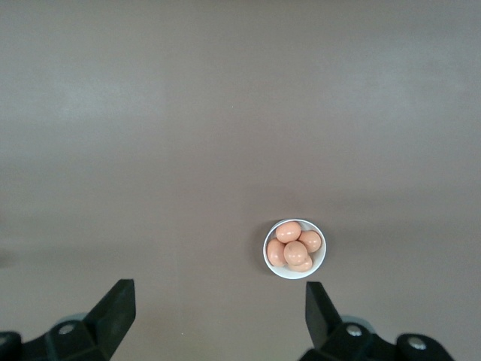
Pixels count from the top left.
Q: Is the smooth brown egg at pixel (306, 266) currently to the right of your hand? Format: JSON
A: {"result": true}
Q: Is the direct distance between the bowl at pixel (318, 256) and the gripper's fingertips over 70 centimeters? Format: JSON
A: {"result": false}
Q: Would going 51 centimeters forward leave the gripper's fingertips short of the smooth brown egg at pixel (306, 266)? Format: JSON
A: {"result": false}
